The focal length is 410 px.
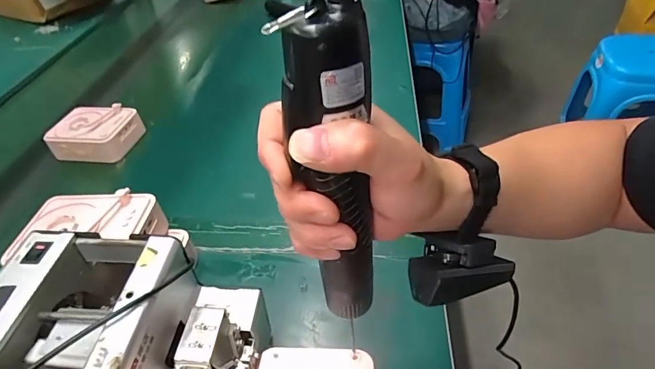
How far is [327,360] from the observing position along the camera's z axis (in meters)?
0.345

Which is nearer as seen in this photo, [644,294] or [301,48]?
[301,48]

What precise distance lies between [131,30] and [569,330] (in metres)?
1.637

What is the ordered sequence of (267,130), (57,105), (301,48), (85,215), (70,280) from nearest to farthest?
(301,48) → (267,130) → (70,280) → (85,215) → (57,105)

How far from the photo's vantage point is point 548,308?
4.039 feet

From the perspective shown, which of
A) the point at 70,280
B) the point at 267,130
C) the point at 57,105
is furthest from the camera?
the point at 57,105

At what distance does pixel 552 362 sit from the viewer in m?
1.198

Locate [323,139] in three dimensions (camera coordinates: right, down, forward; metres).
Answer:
(-0.002, -0.019, 0.179)

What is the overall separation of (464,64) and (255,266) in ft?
4.502

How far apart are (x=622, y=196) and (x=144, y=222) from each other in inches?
17.10

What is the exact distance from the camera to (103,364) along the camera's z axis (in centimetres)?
24.6

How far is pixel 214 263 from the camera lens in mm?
482

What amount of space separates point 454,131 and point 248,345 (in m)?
1.555

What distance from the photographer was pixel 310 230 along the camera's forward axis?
22.2 cm

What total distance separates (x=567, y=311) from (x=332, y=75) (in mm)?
1322

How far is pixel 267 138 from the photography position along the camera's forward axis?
0.215m

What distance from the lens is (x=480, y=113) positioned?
6.991 feet

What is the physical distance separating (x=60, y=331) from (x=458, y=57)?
149.7 centimetres

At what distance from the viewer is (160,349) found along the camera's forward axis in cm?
31.7

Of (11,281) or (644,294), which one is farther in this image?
(644,294)

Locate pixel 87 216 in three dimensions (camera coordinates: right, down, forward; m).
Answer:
(-0.246, 0.033, 0.422)

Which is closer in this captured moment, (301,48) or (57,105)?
(301,48)

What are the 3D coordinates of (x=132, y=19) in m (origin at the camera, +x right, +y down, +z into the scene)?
(-0.628, -0.531, 1.330)
